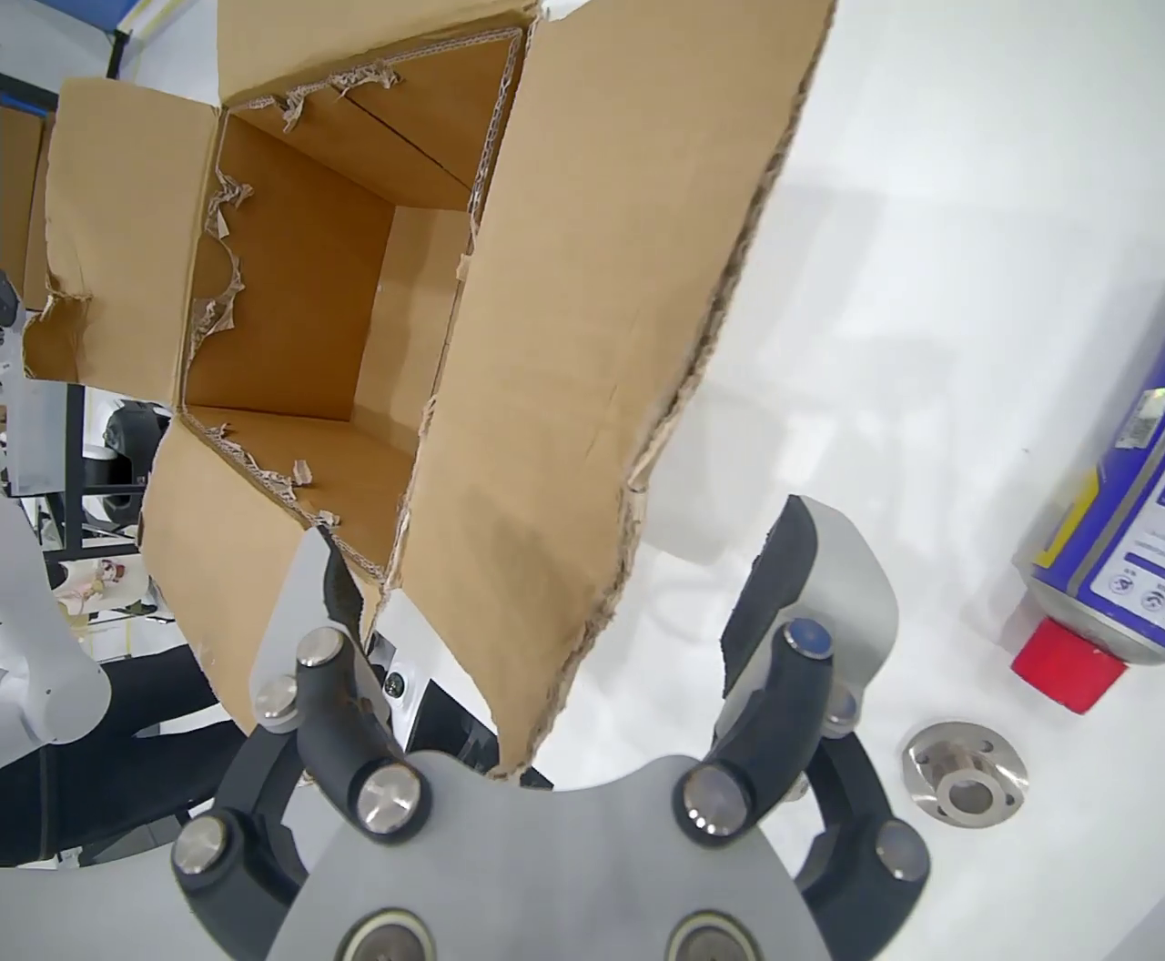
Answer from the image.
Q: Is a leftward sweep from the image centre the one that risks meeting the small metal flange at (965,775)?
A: no
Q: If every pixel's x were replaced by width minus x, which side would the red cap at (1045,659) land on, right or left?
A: left
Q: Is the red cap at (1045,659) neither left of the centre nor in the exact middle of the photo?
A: yes
